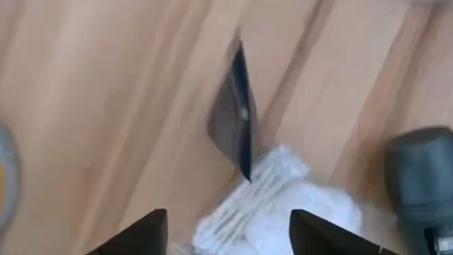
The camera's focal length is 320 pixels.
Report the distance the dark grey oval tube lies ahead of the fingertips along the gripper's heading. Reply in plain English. Roughly 5.2 centimeters.
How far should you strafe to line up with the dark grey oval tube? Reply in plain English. Best guess: 11.3 centimeters right.
